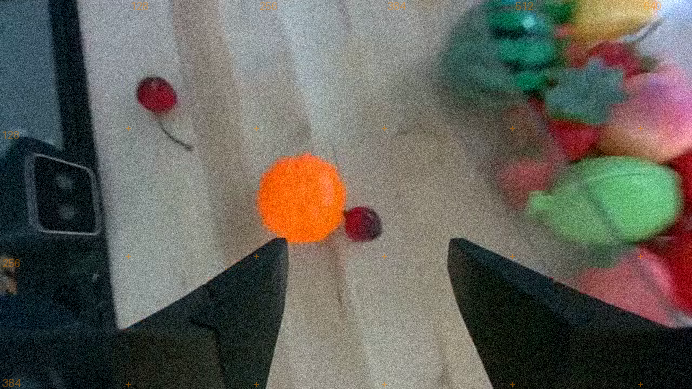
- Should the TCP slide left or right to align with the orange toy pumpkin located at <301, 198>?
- Should be left.
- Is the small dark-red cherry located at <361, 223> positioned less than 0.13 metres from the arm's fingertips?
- yes
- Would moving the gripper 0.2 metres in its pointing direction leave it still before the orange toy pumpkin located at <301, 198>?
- no
